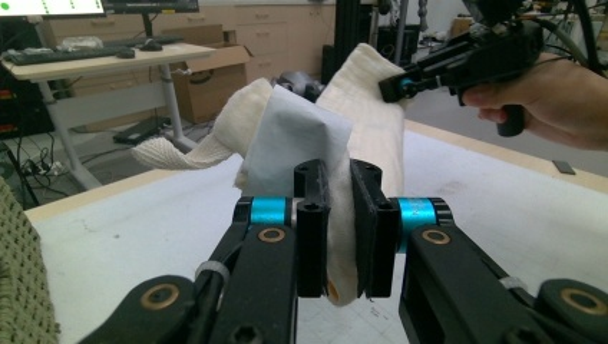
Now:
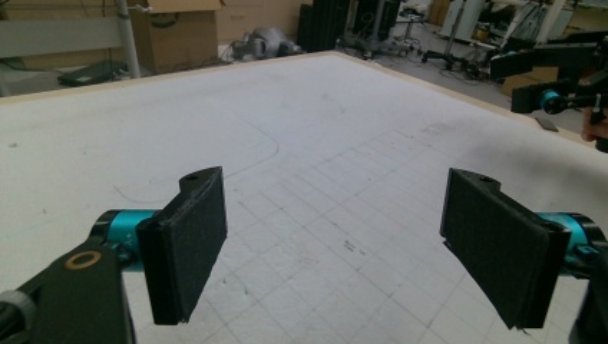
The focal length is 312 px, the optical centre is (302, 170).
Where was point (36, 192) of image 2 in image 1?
[140, 277]
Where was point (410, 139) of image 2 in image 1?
hidden
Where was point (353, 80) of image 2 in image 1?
hidden
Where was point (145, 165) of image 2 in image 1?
[212, 247]
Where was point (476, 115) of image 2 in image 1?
[490, 167]
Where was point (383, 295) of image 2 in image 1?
out of view
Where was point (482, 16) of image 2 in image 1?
hidden
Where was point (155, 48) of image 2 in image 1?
[193, 101]
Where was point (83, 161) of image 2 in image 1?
[167, 247]
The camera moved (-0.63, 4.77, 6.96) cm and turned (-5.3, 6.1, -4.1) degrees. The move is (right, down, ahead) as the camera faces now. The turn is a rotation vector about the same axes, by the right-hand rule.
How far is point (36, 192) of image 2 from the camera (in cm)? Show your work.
Match in image 1: (140, 277)
Lens distortion: small
With the camera's turn undone = (140, 277) rotated by (5.3, -6.1, 4.1) degrees = (94, 238)
Shift in x = 94 − 36 = 58 px
Pixels from centre = 94 − 302 = -208 px
Depth = (focal length × move right − pixels from centre × move ahead) ÷ shift = (312 × (-0.63) − (-208) × 6.96) ÷ 58 = (-196.56 − (-1447.68)) ÷ 58 = 1251.12 ÷ 58 = 21.6 cm
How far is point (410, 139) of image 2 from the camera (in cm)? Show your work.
Match in image 1: hidden, so can't triangulate
Depth ≈ 34.8 cm
